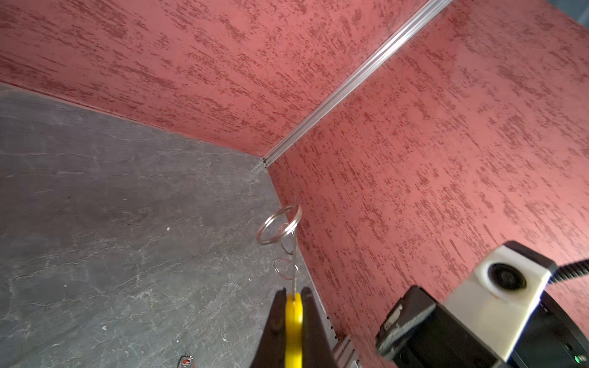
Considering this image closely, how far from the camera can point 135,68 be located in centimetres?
44.9

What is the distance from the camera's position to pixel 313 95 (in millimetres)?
770

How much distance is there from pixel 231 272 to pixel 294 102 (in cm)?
56.2

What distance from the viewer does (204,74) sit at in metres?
0.525

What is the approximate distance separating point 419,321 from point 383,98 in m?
0.707

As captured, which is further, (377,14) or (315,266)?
(315,266)

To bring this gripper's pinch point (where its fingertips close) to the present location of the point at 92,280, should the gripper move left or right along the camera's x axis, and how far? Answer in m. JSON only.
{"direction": "left", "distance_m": 0.312}

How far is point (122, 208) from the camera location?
40.8cm

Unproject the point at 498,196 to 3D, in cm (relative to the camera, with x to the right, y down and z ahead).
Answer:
(54.8, 3.3, 54.9)

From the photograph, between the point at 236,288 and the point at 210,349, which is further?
the point at 236,288

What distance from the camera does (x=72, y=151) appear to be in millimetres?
394

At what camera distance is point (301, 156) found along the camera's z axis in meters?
0.900

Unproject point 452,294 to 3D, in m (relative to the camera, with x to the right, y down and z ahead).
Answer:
(0.155, 0.101, 0.200)

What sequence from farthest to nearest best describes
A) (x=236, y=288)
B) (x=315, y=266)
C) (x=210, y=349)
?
(x=315, y=266), (x=236, y=288), (x=210, y=349)

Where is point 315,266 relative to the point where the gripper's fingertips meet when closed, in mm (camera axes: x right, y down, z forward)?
(95, 259, 732)

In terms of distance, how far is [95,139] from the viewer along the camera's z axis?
1.431 ft

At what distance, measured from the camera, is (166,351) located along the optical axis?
0.347 meters

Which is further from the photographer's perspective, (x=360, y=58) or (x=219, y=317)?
(x=360, y=58)

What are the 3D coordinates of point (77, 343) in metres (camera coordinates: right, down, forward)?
(-0.293, 0.205, 0.282)

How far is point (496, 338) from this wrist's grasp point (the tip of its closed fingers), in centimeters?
20.1

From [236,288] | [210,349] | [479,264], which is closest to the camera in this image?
[479,264]

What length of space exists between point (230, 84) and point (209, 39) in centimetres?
12.5

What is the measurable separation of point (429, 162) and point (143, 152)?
798mm

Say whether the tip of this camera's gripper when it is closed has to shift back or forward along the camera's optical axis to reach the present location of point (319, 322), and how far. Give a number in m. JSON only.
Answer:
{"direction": "back", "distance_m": 0.022}

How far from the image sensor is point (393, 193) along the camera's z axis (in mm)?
690

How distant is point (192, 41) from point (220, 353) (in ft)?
1.994

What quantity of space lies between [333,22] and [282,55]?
15.7cm
